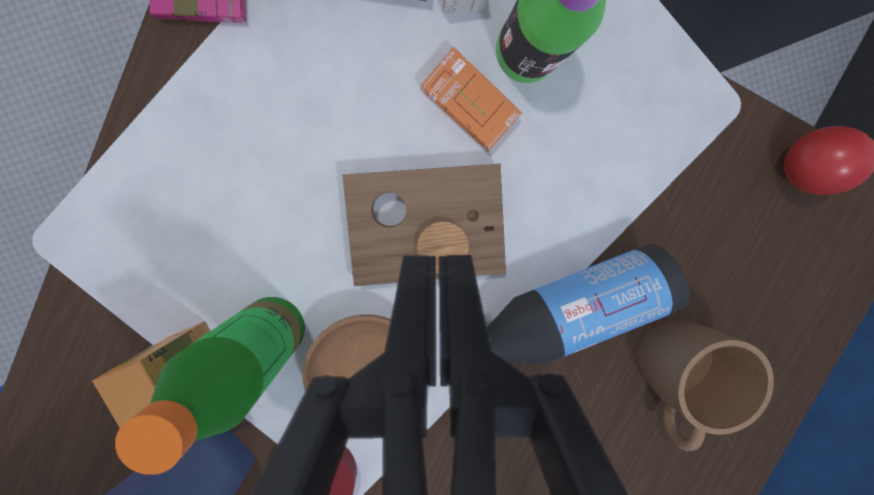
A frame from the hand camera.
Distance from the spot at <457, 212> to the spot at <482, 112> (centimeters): 8.4
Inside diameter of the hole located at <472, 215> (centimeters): 1.0
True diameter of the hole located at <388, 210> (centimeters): 2.9
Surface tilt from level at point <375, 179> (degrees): 0
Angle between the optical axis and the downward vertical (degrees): 8
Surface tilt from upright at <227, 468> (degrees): 0
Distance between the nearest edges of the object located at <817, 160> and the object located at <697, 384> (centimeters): 14.1
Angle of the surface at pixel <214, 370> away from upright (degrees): 24
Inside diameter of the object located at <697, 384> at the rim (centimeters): 7.0
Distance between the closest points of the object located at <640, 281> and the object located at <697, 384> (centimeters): 2.3
